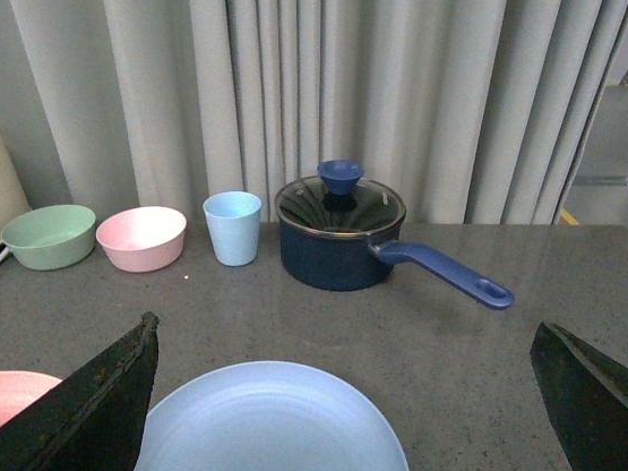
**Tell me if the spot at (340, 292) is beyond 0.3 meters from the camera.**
Yes.

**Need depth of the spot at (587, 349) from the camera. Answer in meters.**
Roughly 0.089 meters.

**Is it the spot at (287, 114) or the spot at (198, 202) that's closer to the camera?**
It looks like the spot at (287, 114) is nearer.

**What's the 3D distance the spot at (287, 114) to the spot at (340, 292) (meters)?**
I get 0.256 meters.

